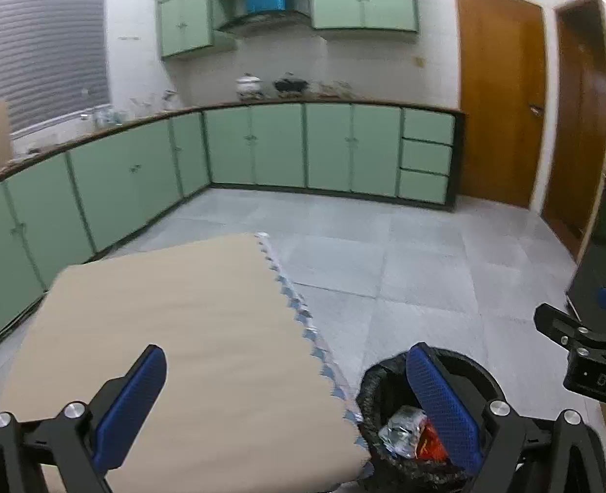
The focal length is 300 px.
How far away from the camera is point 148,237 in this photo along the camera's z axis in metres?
1.850

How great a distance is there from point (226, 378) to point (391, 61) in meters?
2.622

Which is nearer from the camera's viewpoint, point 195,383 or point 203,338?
point 195,383

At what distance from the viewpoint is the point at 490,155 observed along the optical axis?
86.57 inches

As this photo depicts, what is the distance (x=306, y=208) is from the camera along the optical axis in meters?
2.172

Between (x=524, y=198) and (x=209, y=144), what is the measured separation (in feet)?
9.719

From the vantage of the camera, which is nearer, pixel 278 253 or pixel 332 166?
pixel 278 253

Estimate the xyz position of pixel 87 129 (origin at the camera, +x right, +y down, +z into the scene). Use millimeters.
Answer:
(-1612, -917, 1697)

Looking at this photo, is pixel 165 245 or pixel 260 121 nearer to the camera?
pixel 165 245

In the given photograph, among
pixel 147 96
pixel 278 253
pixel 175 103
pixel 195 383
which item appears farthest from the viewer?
pixel 175 103

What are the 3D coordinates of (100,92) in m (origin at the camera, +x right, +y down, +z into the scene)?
(-1.587, -1.267, 1.746)

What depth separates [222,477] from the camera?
0.242m

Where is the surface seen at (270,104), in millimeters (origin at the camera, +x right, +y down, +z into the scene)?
(-236, -1099, 2123)

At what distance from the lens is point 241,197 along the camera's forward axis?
2.414m

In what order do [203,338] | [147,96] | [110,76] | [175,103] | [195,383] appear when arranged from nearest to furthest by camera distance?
[195,383]
[203,338]
[110,76]
[147,96]
[175,103]

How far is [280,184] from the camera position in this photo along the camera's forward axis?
8.004ft

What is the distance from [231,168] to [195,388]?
7.830 ft

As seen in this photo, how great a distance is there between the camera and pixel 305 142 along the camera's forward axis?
219.4 centimetres

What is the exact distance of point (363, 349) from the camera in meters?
1.027

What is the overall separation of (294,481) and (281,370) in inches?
6.08

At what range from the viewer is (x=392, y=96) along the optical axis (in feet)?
7.437

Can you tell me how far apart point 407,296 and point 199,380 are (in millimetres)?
1105

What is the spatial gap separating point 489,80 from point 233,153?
2334mm
